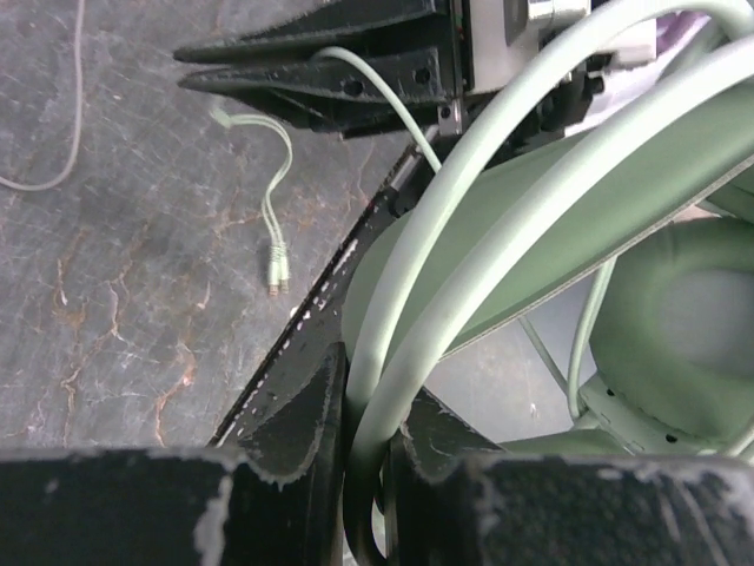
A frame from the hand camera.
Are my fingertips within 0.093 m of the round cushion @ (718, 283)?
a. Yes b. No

b

